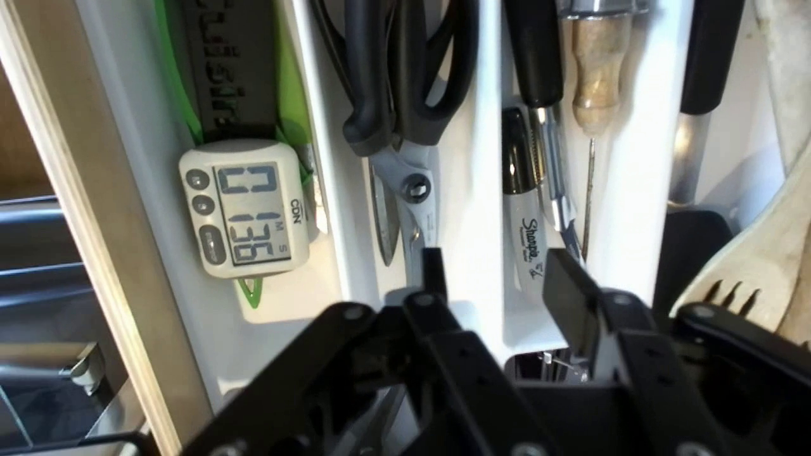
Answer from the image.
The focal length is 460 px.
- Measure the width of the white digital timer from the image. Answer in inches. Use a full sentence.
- A gripper closing on the white digital timer needs an opening of about 2.4 in.
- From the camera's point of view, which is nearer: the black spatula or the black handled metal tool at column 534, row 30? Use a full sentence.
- Of the black spatula and the black handled metal tool at column 534, row 30, the one in front from the camera's view is the black handled metal tool.
